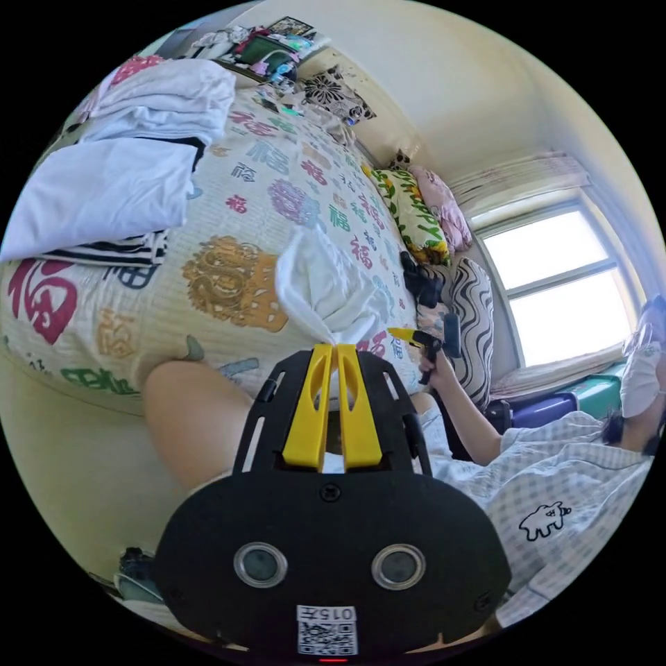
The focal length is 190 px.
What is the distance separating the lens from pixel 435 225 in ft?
4.335

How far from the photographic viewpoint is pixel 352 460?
6.0 cm

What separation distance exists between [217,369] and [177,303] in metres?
0.122

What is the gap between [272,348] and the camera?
1.141 ft

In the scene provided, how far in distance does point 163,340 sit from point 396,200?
181.1 cm

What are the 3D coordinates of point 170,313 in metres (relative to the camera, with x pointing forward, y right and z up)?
(0.220, -0.245, 0.038)

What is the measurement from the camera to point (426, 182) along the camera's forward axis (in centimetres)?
136.9

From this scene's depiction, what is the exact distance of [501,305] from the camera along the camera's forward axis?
4.425 feet

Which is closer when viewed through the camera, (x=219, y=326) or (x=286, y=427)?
(x=286, y=427)

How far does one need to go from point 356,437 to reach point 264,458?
0.035 metres

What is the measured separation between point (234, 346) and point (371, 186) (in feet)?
5.078

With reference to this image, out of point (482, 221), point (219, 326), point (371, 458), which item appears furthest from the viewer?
point (482, 221)

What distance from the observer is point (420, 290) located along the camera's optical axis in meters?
1.096

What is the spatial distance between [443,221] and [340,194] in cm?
115.3

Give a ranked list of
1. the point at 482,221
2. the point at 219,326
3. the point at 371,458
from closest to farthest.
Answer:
1. the point at 371,458
2. the point at 219,326
3. the point at 482,221

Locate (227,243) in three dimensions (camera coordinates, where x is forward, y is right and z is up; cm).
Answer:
(32.1, -21.7, 19.2)

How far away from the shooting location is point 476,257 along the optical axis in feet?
5.018

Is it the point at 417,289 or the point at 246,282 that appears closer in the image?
the point at 246,282

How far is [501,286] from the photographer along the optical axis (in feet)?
4.814

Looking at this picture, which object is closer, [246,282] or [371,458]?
[371,458]

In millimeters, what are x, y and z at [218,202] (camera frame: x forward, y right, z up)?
(312, -258, 298)

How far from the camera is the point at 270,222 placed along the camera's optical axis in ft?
1.349

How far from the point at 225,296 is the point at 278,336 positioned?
123 millimetres
